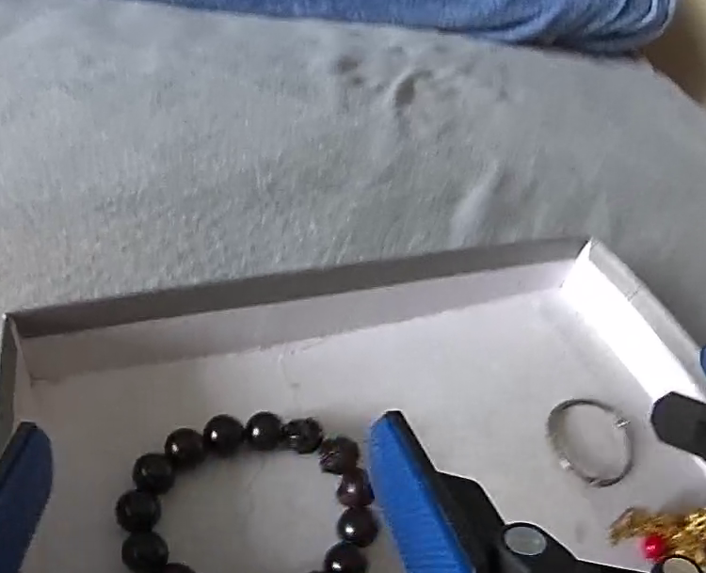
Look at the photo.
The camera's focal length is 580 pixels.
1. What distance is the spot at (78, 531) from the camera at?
Approx. 158 mm
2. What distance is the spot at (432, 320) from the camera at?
Approx. 274 mm
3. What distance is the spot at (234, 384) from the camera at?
Approx. 220 mm
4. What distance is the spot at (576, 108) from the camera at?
Approx. 609 mm
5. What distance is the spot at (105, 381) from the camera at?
Approx. 204 mm
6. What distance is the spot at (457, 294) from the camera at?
Approx. 276 mm
